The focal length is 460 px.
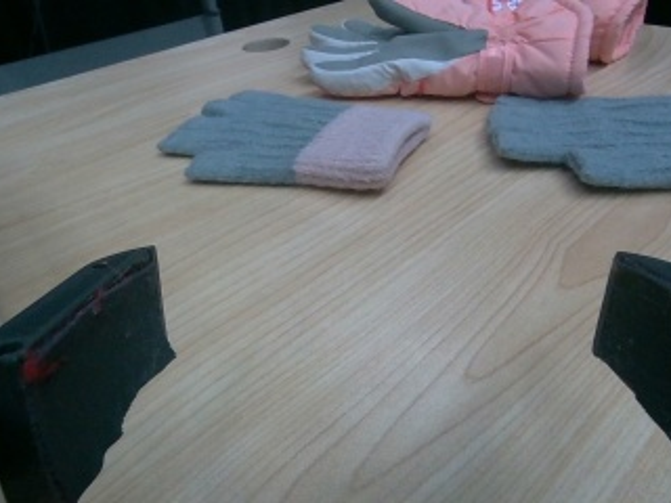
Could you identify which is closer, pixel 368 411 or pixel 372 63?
pixel 368 411

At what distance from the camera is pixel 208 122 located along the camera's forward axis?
0.304 metres

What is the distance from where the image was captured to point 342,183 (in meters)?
0.237

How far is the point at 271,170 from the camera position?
0.247 m

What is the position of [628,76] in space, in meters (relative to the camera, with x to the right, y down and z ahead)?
(0.215, -0.129, 0.331)

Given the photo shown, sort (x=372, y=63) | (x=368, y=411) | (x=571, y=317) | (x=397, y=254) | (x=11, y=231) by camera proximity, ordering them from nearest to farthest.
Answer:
(x=368, y=411)
(x=571, y=317)
(x=397, y=254)
(x=11, y=231)
(x=372, y=63)

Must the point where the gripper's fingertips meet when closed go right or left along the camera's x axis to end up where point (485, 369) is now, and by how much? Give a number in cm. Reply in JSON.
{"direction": "right", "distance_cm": 3.9}

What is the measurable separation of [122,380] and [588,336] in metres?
0.146

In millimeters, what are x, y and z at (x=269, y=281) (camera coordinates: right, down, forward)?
(-28, 13, 190)

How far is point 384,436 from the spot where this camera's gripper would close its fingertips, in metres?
0.052

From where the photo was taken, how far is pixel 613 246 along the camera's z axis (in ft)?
0.621

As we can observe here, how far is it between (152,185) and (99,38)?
148.5 centimetres

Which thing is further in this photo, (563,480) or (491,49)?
(491,49)

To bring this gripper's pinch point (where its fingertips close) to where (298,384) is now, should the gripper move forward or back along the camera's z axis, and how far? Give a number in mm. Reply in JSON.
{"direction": "forward", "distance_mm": 37}

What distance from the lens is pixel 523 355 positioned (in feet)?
0.498

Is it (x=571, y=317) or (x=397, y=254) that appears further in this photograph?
(x=397, y=254)

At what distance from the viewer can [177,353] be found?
165 mm

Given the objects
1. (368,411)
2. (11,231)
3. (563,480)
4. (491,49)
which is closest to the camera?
(563,480)

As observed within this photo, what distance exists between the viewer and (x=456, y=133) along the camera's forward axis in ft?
0.920

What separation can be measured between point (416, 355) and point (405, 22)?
274mm

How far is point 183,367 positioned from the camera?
6.29 inches

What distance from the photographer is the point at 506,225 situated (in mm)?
206

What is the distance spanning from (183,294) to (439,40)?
0.796 ft

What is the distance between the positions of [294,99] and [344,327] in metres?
0.203

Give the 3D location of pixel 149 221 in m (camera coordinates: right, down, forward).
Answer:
(-0.095, -0.016, 0.233)

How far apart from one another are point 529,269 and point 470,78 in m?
0.169

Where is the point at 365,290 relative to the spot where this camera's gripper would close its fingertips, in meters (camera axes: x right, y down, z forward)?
(0.002, 0.008, 0.069)
